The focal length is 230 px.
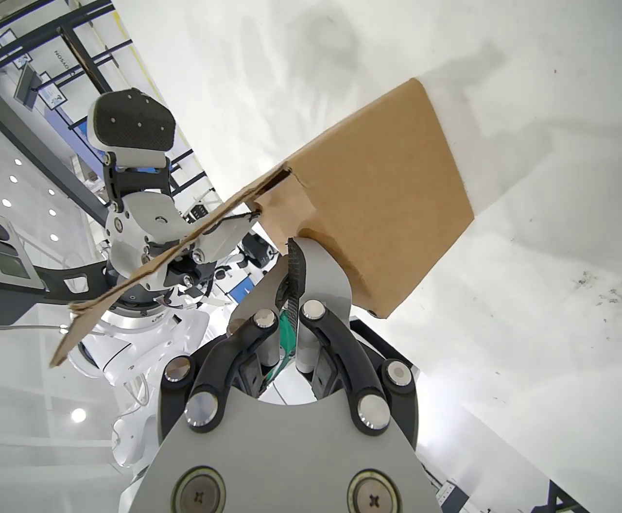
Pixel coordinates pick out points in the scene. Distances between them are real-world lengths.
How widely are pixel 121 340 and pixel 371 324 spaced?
326 mm

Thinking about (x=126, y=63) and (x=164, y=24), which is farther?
(x=126, y=63)

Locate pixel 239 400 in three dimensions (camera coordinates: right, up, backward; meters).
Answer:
(-0.014, -0.038, -0.063)

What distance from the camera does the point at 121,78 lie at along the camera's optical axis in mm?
2358

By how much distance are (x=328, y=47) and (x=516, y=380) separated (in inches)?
10.99

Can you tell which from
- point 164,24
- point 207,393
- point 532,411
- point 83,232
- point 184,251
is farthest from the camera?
point 83,232

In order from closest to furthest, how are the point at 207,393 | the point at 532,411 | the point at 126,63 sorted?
the point at 207,393 < the point at 532,411 < the point at 126,63

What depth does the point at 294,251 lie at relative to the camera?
110 mm

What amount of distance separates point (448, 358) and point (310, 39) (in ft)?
1.011

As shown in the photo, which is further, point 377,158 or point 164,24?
point 164,24

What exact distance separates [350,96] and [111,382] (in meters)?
0.334

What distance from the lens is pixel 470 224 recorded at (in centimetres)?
12.7

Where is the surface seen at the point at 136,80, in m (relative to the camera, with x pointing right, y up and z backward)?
(-1.574, 1.797, -2.292)

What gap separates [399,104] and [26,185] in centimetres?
645.7

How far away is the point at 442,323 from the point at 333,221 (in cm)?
19.0

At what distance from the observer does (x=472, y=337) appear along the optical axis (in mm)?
192

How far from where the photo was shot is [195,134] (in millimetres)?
430

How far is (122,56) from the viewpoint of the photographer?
2.067 m

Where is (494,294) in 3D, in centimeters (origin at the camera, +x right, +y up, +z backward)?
(13.2, -2.5, -14.4)

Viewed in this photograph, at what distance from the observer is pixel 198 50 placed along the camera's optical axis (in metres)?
0.226

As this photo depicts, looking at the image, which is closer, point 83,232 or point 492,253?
point 492,253

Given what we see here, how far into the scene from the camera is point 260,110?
219mm

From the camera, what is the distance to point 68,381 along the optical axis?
3816mm
